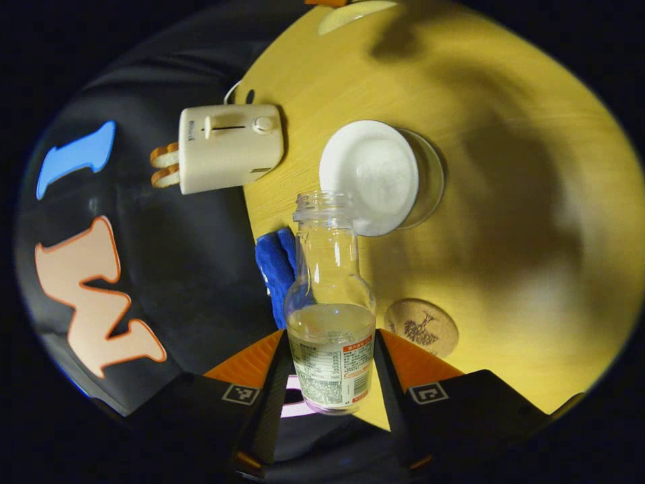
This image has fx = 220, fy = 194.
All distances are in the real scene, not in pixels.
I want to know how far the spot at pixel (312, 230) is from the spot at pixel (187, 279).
Around 42.4 centimeters, point to point.
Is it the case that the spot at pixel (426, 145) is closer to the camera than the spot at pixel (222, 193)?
yes
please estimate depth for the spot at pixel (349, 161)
Depth: 15.0 centimeters.
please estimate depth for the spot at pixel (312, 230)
10.6 centimeters, roughly.
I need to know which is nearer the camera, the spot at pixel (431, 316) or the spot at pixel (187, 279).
It looks like the spot at pixel (431, 316) is nearer.
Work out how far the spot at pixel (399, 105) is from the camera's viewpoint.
The camera is 13.9 centimeters from the spot at pixel (399, 105).
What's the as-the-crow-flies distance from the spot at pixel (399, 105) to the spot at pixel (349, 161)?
Close to 7.8 centimeters.
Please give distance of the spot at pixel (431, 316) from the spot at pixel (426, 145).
My estimate is 16.7 centimeters.
